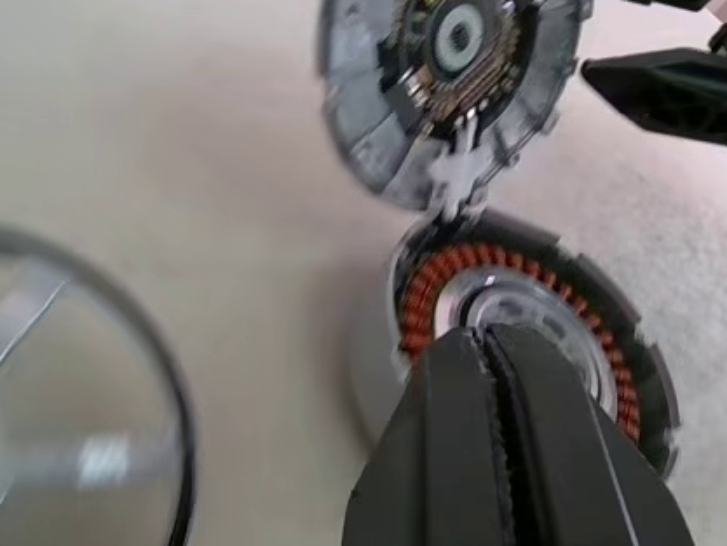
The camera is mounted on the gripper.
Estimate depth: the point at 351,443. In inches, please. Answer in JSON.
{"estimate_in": 6.4}
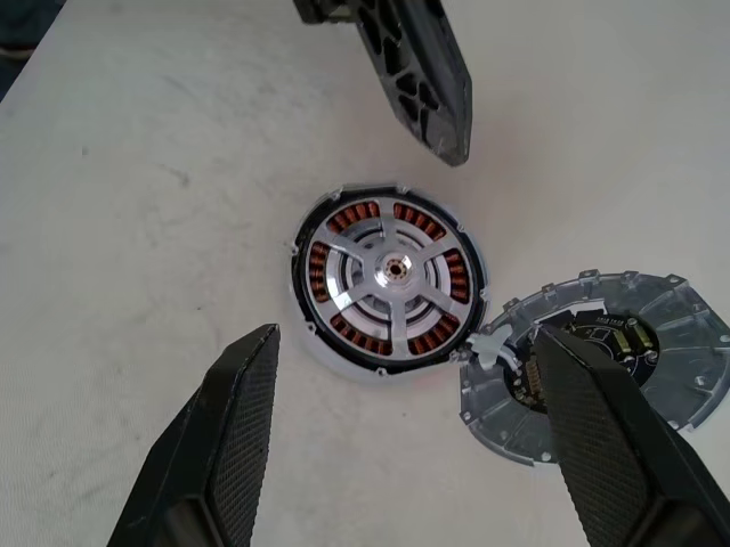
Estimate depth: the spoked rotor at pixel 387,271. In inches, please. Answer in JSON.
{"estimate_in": 7.2}
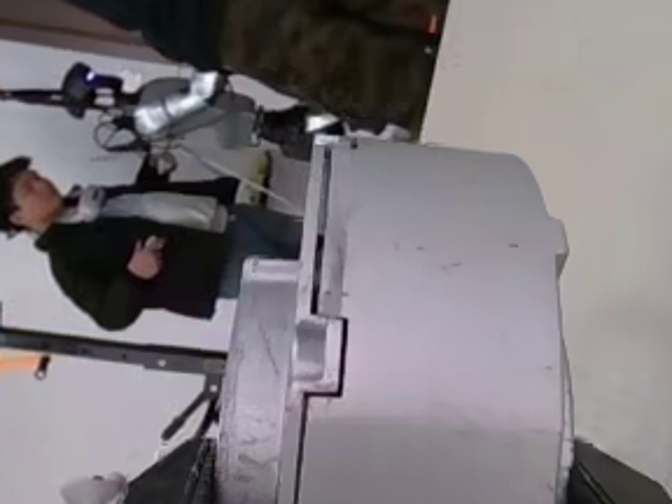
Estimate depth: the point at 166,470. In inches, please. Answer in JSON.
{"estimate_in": 3.4}
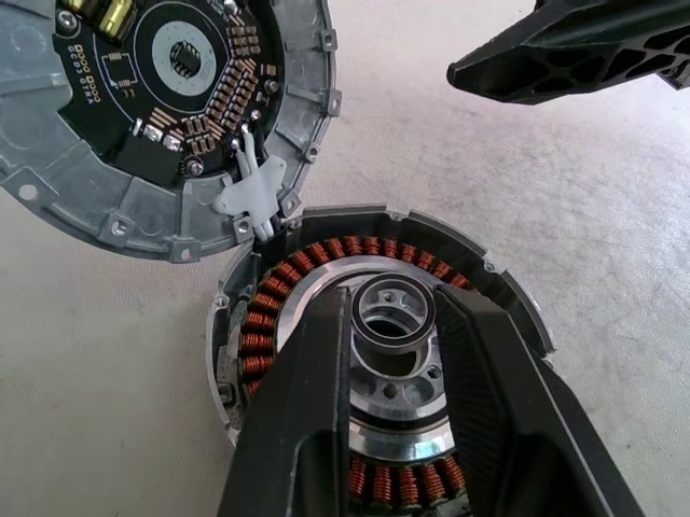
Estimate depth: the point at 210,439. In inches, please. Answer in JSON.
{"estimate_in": 4.2}
